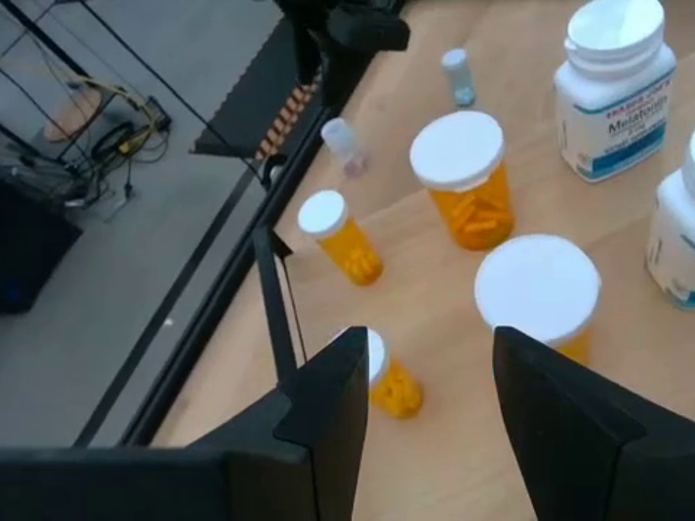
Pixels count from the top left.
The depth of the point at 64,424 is 69.5in.
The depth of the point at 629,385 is 7.6in.
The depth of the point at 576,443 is 2.5in.
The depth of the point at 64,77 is 116.9in.
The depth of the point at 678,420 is 2.3in.
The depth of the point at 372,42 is 13.3in.
